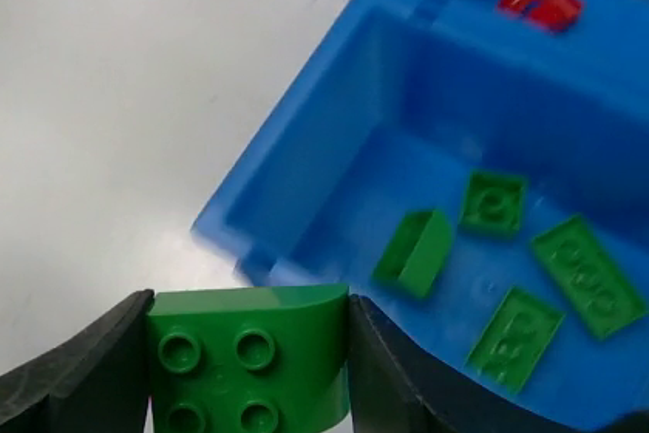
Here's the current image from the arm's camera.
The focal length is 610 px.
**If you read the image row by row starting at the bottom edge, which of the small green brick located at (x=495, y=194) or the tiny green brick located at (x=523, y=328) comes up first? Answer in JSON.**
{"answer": "the tiny green brick"}

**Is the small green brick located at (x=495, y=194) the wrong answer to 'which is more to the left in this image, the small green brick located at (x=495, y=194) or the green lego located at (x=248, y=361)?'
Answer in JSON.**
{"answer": "yes"}

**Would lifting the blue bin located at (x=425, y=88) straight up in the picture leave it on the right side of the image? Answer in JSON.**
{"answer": "yes"}

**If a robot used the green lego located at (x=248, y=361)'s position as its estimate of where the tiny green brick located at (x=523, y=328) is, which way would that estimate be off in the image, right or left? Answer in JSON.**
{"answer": "left"}

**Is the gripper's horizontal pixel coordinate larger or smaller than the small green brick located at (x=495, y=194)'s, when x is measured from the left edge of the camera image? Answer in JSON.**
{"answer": "smaller"}

